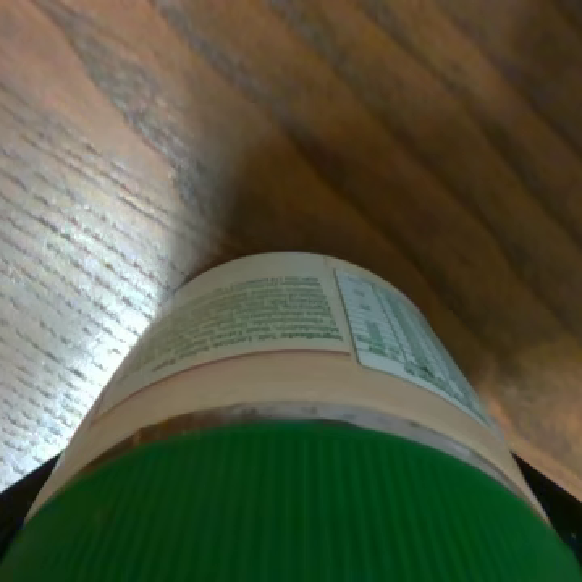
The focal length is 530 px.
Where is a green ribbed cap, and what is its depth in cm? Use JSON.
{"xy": [269, 500], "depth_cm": 4.8}
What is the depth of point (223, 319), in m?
0.079
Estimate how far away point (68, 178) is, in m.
0.103
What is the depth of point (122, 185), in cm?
10.4
